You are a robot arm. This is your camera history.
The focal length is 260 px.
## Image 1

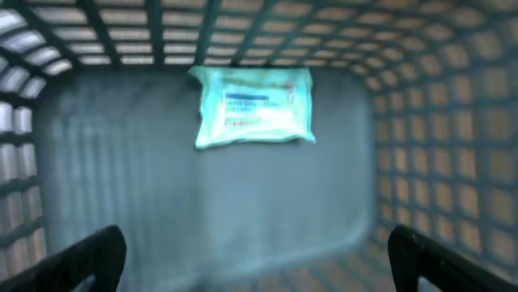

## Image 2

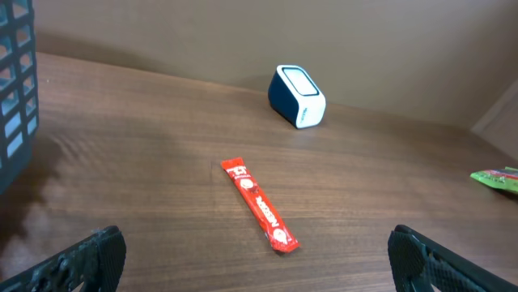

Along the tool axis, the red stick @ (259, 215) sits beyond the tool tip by 175 mm.
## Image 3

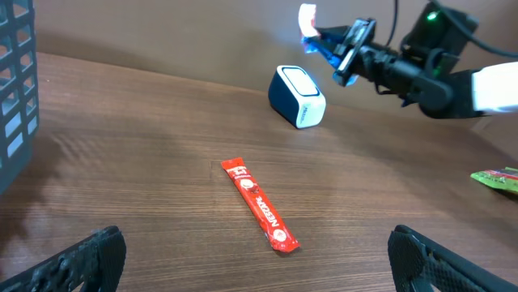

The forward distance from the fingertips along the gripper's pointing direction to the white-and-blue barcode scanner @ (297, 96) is 437 mm.
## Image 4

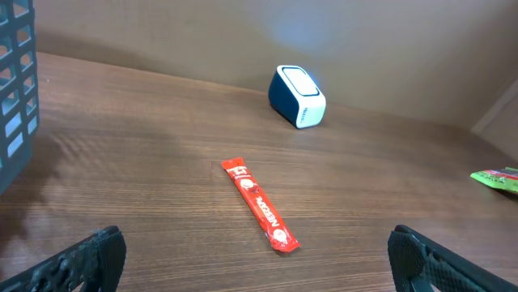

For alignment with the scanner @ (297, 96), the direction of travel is right.
